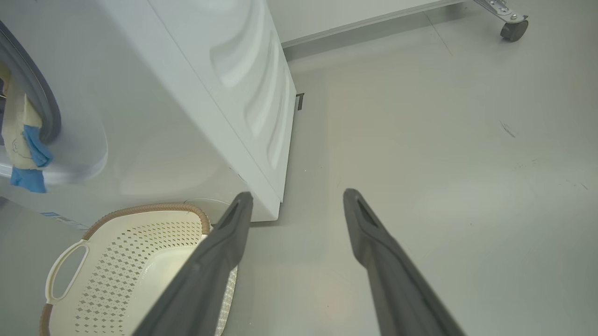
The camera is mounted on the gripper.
### Which one is more in the foreground, the surface at (x=522, y=133) or the caster wheel near (x=514, y=29)?
It looks like the surface at (x=522, y=133) is nearer.

### What's the distance between the surface at (x=522, y=133) and the surface at (x=491, y=113), in cm?
7.5 centimetres or so.

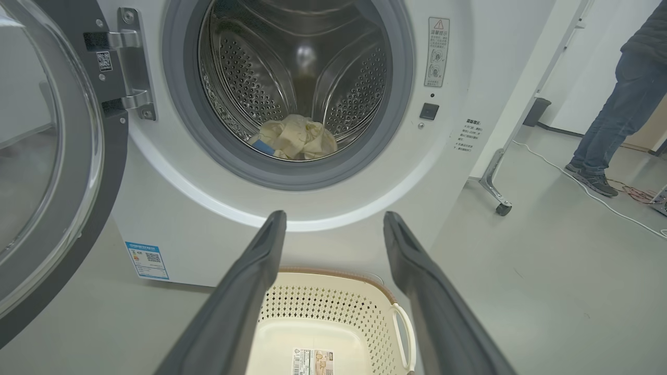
### Which one is more in the foreground, the surface at (x=146, y=98) or the cream basket near (x=323, y=313)?
It looks like the surface at (x=146, y=98) is nearer.

### What's the distance between the cream basket near (x=323, y=313) and the white washing machine near (x=458, y=78), in cm?
50.0 centimetres or so.

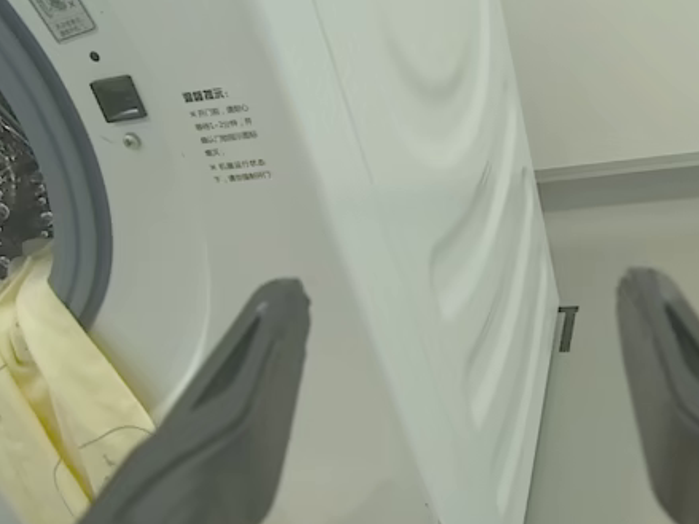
### Which one is more in the foreground, the surface at (x=580, y=105) or the surface at (x=511, y=325)?
It looks like the surface at (x=511, y=325) is nearer.

### What's the distance between the surface at (x=599, y=61) and the surface at (x=156, y=74), in cm?
71.2 centimetres or so.

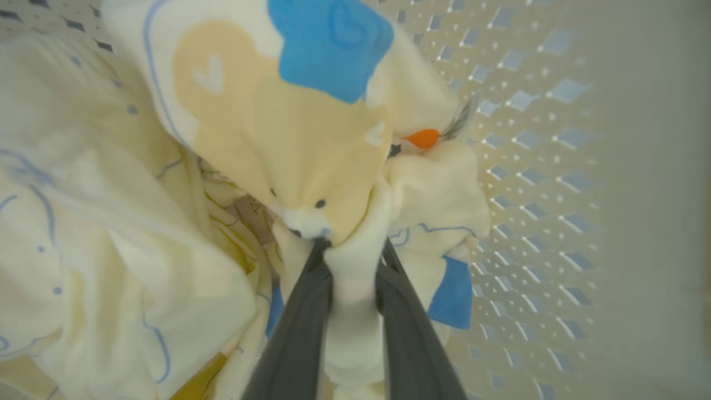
### What's the distance between the surface at (x=522, y=68) and the surface at (x=497, y=31), in cm?
3.2 centimetres or so.

